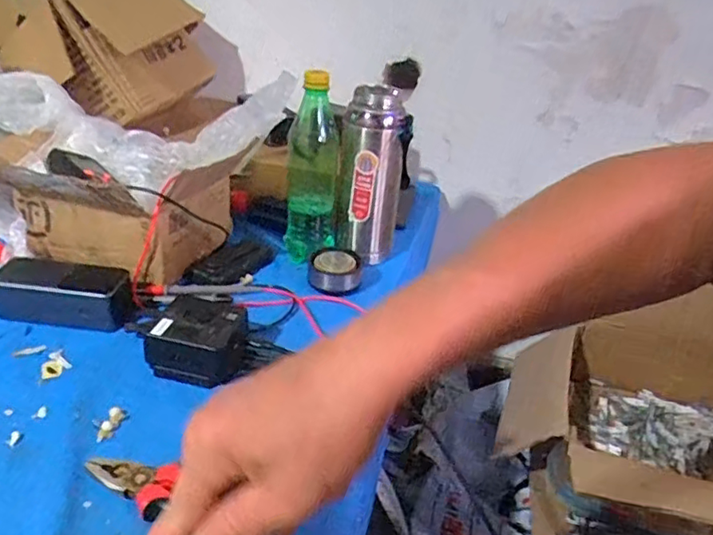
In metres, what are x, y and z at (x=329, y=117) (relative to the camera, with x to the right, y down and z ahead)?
(-0.032, -0.176, 0.694)

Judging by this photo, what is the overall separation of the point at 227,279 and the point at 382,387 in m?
0.476

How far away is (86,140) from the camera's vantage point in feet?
2.540

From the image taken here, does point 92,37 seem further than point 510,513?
No

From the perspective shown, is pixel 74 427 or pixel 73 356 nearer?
pixel 74 427

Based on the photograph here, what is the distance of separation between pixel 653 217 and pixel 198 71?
3.003 feet

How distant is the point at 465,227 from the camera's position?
40.25 inches

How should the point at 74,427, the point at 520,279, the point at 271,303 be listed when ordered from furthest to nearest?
the point at 271,303
the point at 74,427
the point at 520,279

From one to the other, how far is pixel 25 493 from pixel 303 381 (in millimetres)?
315

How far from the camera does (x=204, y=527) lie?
0.860 feet

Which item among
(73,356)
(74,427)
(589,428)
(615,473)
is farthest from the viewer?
(589,428)

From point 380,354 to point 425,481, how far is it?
922 mm

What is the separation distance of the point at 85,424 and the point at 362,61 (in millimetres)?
774

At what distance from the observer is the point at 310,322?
2.111 feet

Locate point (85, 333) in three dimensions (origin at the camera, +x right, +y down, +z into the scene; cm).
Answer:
(-27.3, 6.7, 59.7)

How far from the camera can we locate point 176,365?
0.551 metres

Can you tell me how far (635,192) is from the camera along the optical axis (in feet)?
0.964

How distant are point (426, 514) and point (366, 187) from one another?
2.171ft

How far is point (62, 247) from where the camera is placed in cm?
68.0

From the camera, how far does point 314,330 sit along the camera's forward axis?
2.091ft

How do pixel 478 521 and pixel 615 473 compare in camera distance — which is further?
pixel 478 521

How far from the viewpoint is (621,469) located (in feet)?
2.583

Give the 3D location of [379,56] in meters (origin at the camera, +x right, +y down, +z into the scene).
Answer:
(0.039, -0.356, 0.996)
